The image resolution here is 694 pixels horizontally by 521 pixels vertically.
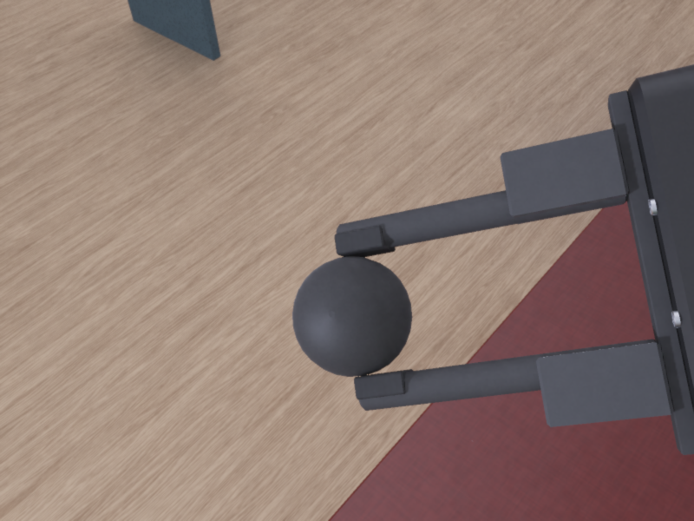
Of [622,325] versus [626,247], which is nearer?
[622,325]

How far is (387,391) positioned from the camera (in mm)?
234

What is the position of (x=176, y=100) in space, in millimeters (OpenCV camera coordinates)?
(-500, -469, 2046)

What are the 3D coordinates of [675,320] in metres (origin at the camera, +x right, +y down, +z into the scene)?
(0.095, 0.018, 0.203)

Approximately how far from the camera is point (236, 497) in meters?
1.221

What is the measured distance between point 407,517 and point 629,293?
28.1cm

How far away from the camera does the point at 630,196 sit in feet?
0.718

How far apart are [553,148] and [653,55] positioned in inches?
84.74

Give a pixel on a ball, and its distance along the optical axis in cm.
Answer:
[352,316], 22.8 cm

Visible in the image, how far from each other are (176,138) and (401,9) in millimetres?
932

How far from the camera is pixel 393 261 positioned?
158.2cm

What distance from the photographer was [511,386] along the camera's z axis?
0.223m

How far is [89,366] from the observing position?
1.420m

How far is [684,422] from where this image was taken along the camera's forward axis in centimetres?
20.7

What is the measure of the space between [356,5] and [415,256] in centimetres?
117.8

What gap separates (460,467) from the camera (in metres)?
0.503

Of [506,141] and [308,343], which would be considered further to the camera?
[506,141]

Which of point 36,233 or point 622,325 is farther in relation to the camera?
point 36,233
